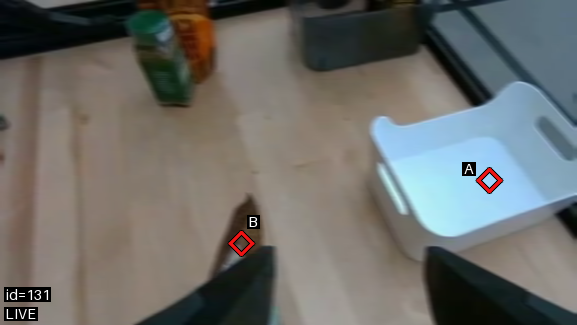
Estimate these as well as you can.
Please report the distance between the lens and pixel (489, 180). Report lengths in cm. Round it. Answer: The camera is 40 centimeters from pixel (489, 180).
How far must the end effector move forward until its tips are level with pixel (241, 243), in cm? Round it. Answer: Close to 13 centimeters.
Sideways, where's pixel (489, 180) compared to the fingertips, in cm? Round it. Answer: Roughly 19 centimeters right.
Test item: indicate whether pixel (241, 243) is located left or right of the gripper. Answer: Left, as far as I can tell.
